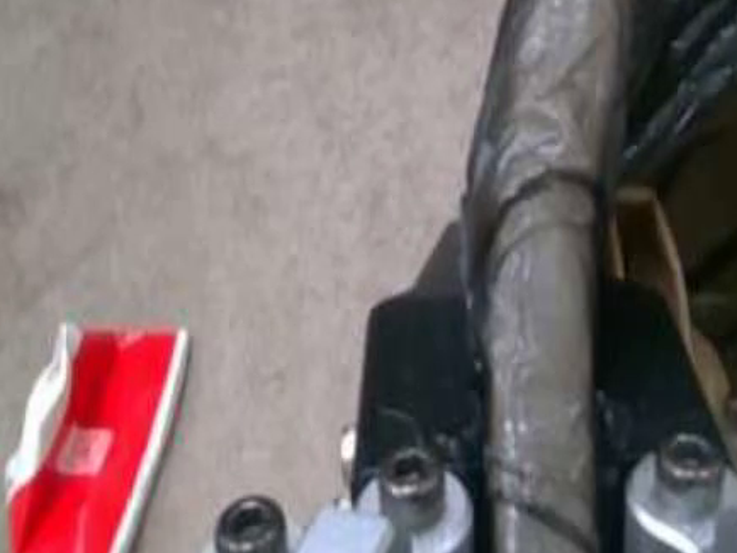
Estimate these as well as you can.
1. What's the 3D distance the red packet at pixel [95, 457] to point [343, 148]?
Estimated: 27.4 cm.
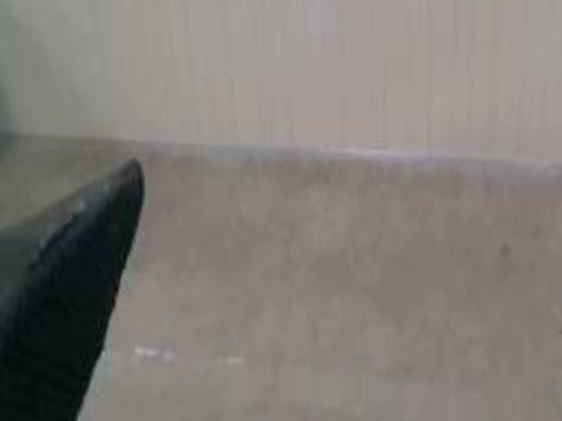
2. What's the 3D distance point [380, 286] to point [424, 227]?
Estimated: 13.3 cm.
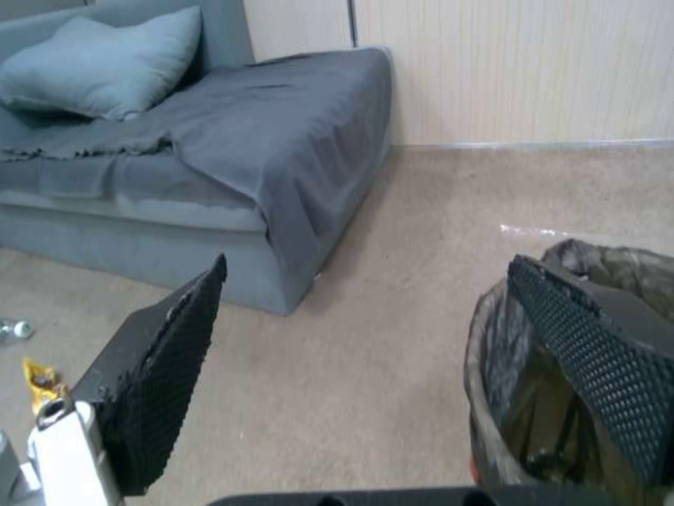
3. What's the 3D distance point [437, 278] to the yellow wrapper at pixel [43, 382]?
Estimated: 87.5 cm.
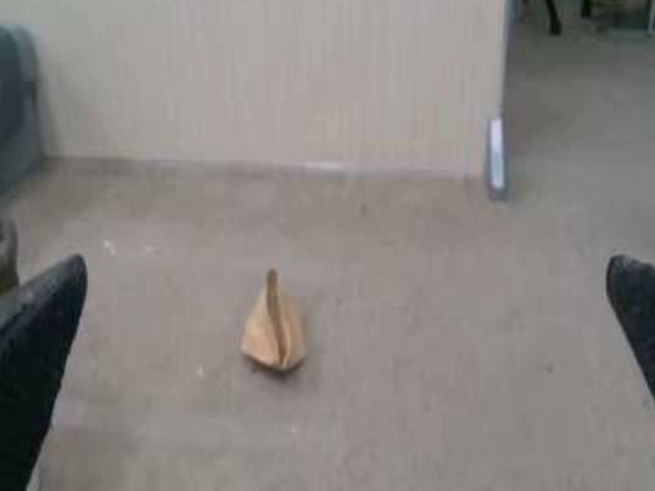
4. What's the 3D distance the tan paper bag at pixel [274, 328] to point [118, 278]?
Estimated: 36.9 cm.
